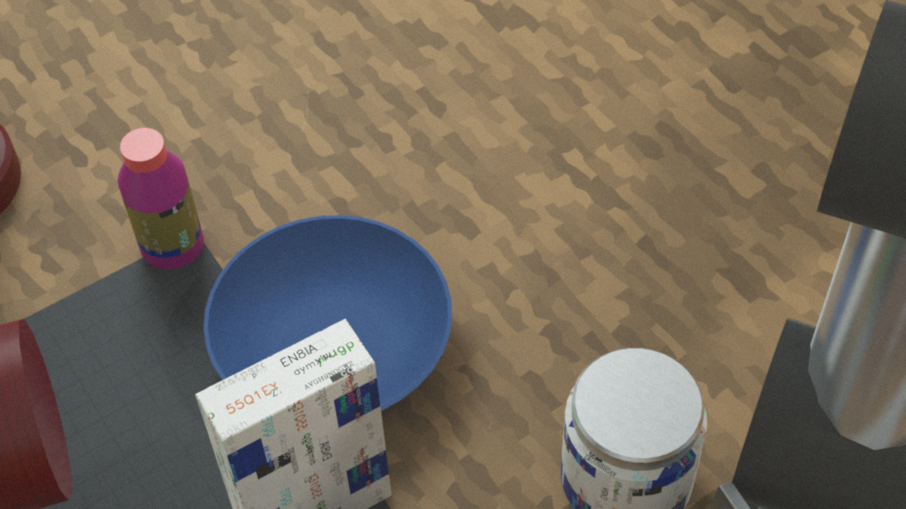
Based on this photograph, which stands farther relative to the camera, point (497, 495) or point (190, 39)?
point (190, 39)

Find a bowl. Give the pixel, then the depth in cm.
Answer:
(328,289), 108.9 cm

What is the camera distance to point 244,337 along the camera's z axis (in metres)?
1.056

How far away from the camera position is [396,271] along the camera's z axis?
3.543ft

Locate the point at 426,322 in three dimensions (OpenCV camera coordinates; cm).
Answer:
(-1.9, 4.8, 105.4)

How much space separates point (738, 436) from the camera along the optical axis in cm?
101.7

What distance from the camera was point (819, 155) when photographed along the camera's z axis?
115.8 cm

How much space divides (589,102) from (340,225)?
0.244 metres

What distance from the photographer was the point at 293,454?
88.2 centimetres

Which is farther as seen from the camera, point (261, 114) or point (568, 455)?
point (261, 114)

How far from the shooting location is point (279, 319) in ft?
3.527

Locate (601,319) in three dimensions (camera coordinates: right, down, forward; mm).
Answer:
(108, 48, 1075)

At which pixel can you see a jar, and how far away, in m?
[633, 433], 0.904 m

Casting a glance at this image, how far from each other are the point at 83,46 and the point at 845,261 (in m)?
0.745

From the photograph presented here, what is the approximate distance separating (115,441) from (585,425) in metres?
0.338

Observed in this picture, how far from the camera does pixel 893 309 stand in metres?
0.703

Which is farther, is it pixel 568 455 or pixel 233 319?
pixel 233 319

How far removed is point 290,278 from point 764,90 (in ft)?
1.365

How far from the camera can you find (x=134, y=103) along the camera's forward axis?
120.6cm
